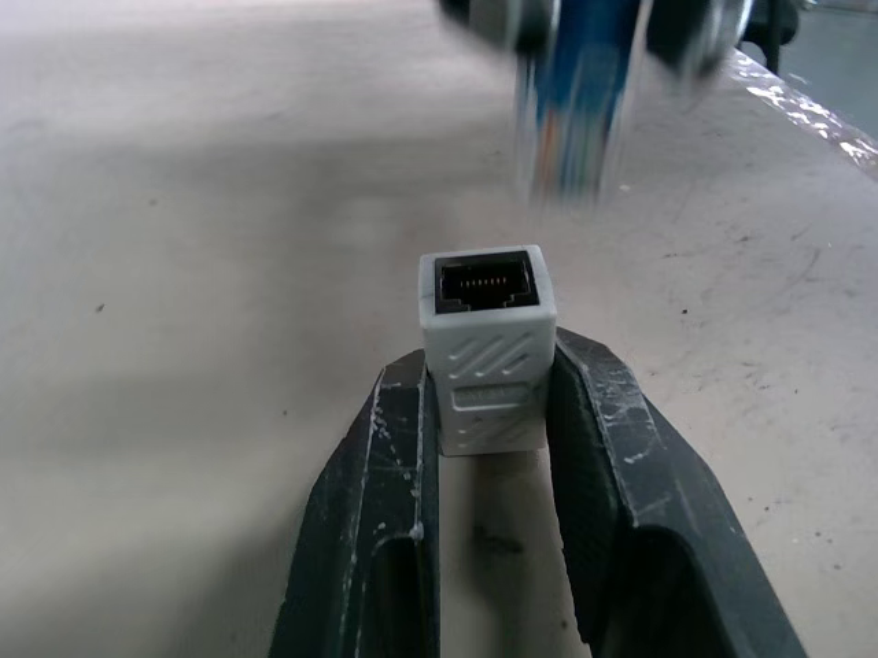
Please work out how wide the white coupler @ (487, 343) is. roughly 1.9 cm
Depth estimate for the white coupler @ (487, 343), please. That's 8.0 cm.
